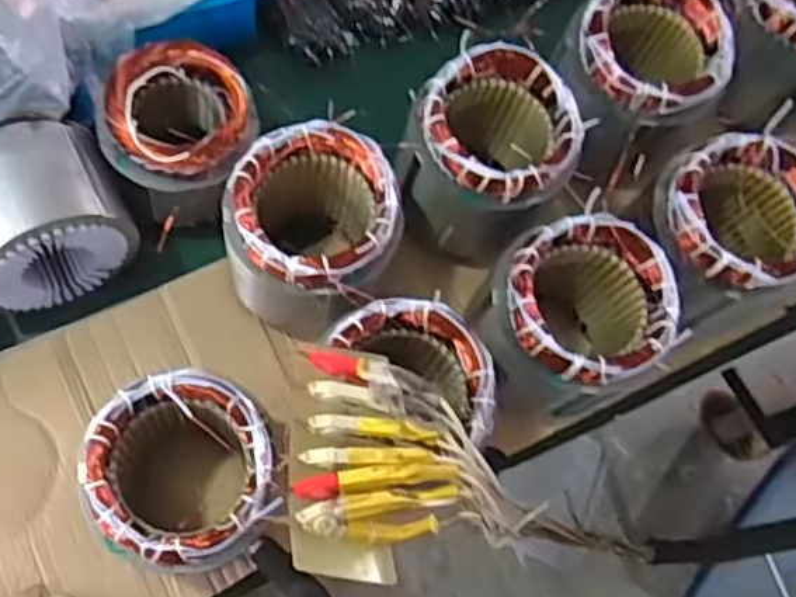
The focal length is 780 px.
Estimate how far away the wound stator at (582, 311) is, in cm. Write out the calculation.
Opposite edges: (581, 213), (581, 404)
Actual span ≈ 17.3 cm
Apparent span = 404 − 213 = 191 px
Depth = focal length × actual span / apparent span = 780 × 17.3 / 191 = 70.6 cm
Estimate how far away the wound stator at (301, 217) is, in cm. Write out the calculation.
Opposite edges: (312, 120), (312, 340)
Actual span ≈ 20.1 cm
Apparent span = 340 − 120 = 220 px
Depth = focal length × actual span / apparent span = 780 × 20.1 / 220 = 71.3 cm
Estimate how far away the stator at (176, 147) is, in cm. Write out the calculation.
Opposite edges: (171, 41), (171, 230)
Actual span ≈ 18.2 cm
Apparent span = 230 − 41 = 189 px
Depth = focal length × actual span / apparent span = 780 × 18.2 / 189 = 75.1 cm
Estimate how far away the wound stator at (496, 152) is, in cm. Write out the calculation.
Opposite edges: (488, 42), (488, 261)
Actual span ≈ 21.1 cm
Apparent span = 261 − 42 = 219 px
Depth = focal length × actual span / apparent span = 780 × 21.1 / 219 = 75.2 cm
